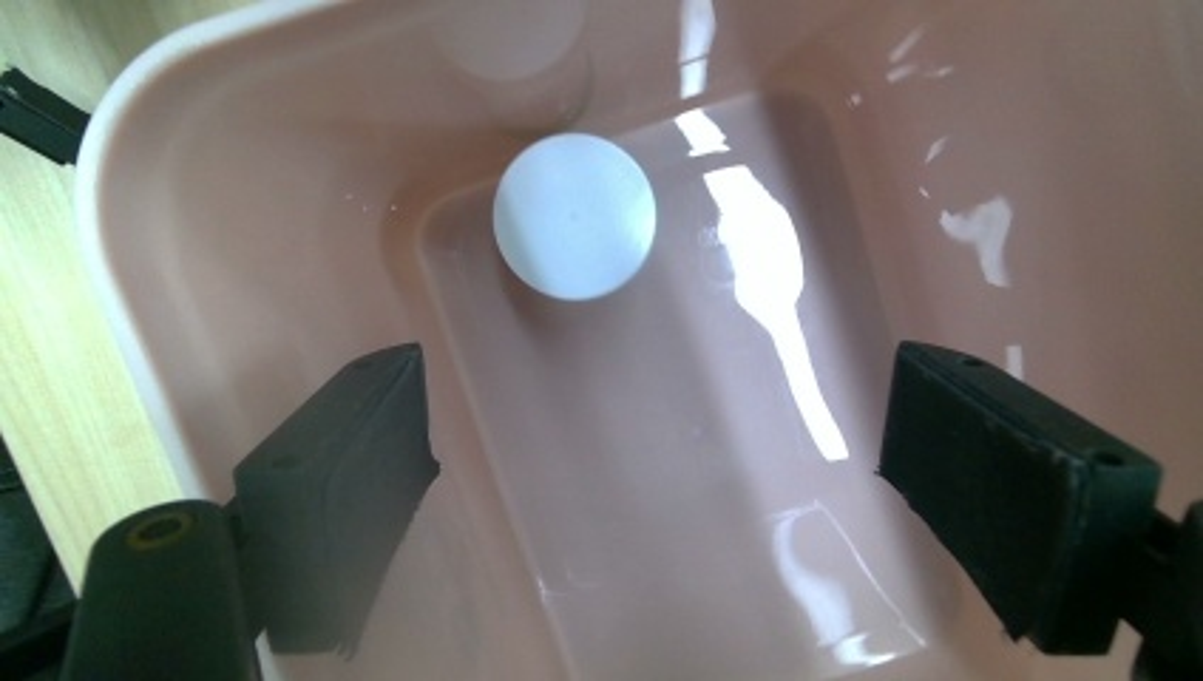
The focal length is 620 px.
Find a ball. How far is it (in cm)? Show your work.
Location: (571, 214)
Edges: (574, 134), (574, 299)
Apparent size = 299 - 134 = 165 px
Actual size ≈ 4.0 cm
Depth = focal length · actual size / apparent size = 620 · 4.0 / 165 = 15.0 cm
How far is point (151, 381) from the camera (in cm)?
8.4
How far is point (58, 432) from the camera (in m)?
0.216
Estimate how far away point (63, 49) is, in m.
0.202
